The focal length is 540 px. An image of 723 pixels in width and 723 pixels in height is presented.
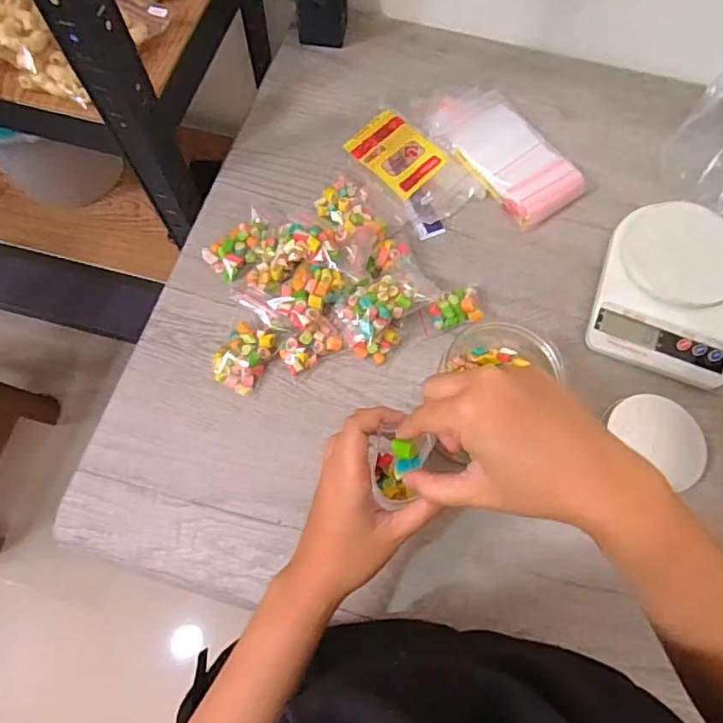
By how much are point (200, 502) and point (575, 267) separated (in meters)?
0.427

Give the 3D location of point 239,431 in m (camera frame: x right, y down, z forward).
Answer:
(-0.108, 0.062, 0.483)

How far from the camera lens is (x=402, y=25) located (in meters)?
0.669

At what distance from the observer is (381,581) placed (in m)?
0.443

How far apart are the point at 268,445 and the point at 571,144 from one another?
483mm

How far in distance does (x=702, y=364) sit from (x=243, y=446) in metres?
0.427

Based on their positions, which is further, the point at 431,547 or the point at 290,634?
the point at 431,547

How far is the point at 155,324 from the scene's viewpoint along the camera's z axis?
0.518m

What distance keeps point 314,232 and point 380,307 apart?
9.4 centimetres

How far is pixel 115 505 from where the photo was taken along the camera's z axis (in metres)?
0.466

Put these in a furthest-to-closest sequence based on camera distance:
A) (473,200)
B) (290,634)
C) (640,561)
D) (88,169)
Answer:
1. (88,169)
2. (473,200)
3. (290,634)
4. (640,561)

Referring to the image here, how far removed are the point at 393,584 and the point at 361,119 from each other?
48.6 cm

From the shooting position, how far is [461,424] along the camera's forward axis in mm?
266

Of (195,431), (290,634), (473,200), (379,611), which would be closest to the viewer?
(290,634)

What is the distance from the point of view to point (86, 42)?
401mm

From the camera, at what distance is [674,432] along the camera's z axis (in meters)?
0.471

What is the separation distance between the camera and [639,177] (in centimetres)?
58.9

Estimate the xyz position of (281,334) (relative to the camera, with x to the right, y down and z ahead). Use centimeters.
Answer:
(-7.4, -2.6, 50.0)

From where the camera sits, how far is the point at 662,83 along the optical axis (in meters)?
0.644

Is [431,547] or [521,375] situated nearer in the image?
[521,375]

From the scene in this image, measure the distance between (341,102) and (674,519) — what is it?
0.552 metres

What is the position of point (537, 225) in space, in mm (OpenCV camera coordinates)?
(186, -144, 560)

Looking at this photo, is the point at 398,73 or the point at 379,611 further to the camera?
the point at 398,73
